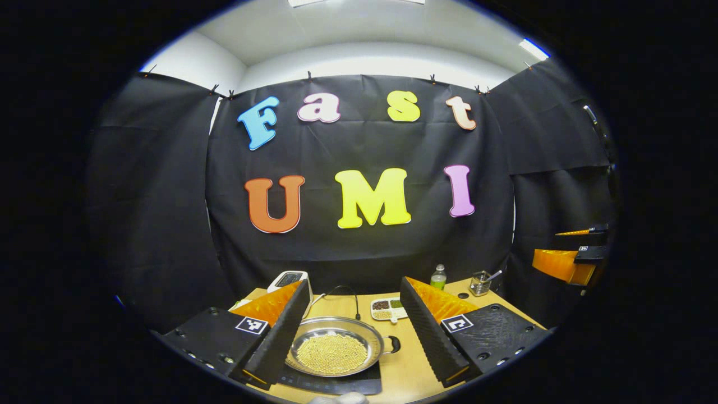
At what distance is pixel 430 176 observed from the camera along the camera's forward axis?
2.812ft

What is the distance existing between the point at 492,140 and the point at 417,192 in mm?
715

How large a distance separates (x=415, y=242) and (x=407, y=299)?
76.2cm

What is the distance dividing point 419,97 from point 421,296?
3.874ft

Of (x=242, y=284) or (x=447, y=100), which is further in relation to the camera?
(x=447, y=100)

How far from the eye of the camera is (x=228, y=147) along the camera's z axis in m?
0.78

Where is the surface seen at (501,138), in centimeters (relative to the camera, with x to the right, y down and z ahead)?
(98.9, -50.9, 85.2)

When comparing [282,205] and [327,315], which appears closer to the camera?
[327,315]

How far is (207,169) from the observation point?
2.368ft

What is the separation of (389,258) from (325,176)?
548 millimetres

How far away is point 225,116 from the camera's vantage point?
77.6 cm

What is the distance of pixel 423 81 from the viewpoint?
88.2 cm

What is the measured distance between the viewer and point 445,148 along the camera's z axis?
0.87 meters

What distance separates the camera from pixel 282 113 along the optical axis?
0.82m

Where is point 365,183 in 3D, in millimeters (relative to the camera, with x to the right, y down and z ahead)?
(38, -113, 847)

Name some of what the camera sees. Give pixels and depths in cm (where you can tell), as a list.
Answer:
- shallow metal pot (331,352)
- black induction cooktop (342,386)
- metal cup (479,283): 57.4 cm
- black cable (358,316)

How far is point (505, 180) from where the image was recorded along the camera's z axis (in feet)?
2.72

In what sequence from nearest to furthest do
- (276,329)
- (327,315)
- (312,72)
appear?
(276,329) → (327,315) → (312,72)
